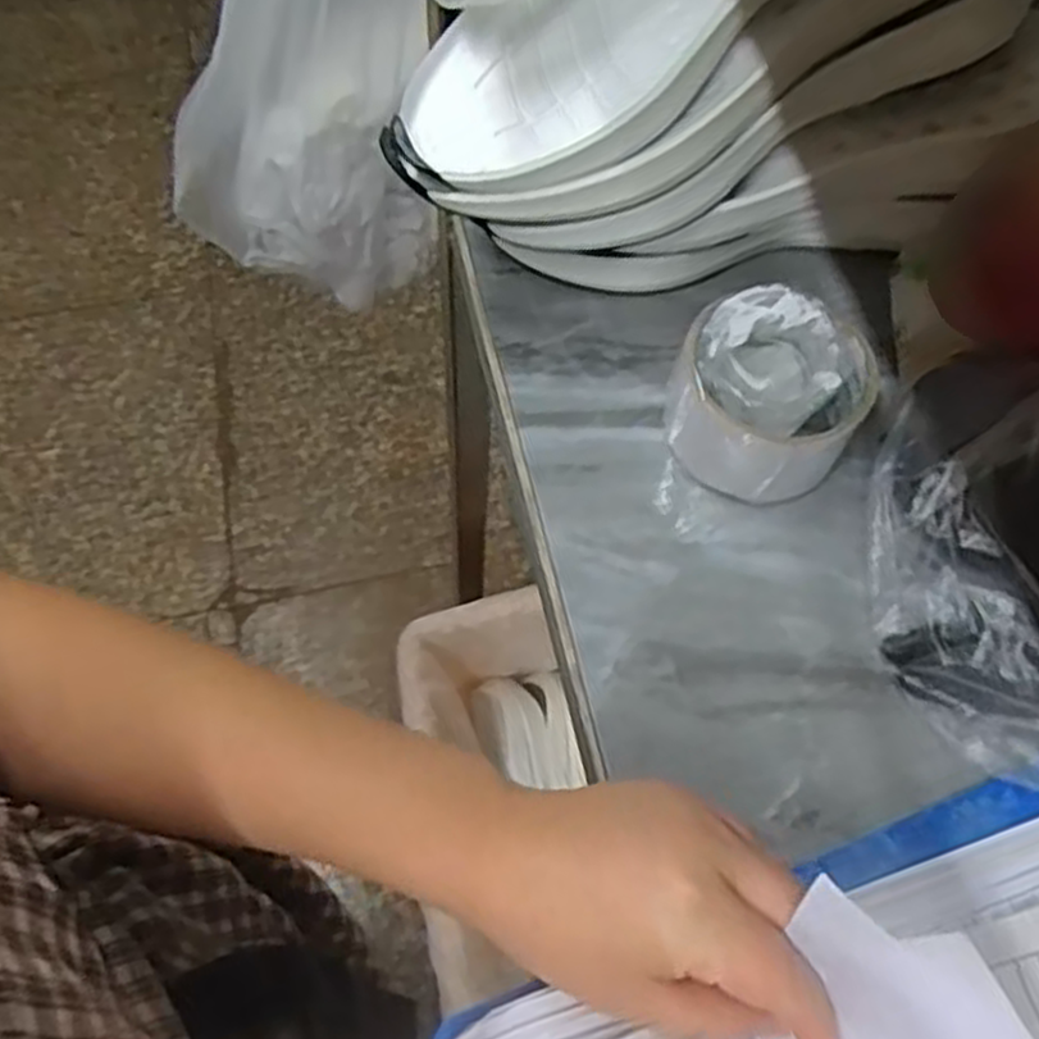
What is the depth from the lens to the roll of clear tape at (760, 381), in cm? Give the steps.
Edges: (773, 284), (773, 505)
Actual size parallel to the image plane ≈ 10.1 cm
Apparent size = 505 - 284 = 221 px
Focal length ≈ 960 px
Distance = focal length · actual size / apparent size = 960 · 10.1 / 221 = 43.9 cm
